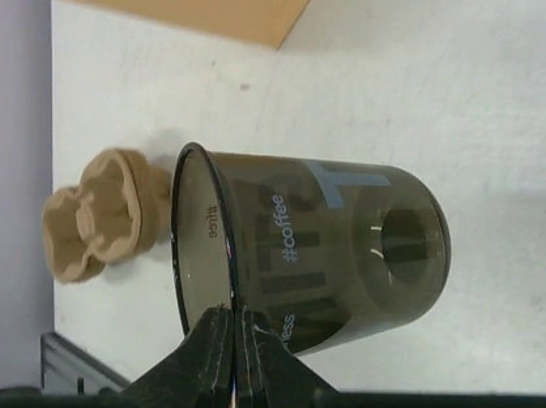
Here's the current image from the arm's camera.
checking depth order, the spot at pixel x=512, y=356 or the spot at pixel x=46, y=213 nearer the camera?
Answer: spot at pixel x=512, y=356
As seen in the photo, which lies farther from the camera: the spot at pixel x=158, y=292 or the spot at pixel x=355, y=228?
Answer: spot at pixel x=158, y=292
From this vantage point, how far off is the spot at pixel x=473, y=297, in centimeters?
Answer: 33
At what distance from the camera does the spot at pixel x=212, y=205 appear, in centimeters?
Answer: 20
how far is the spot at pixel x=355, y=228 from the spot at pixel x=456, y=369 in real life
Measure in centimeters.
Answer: 21
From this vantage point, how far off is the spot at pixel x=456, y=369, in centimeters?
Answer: 34
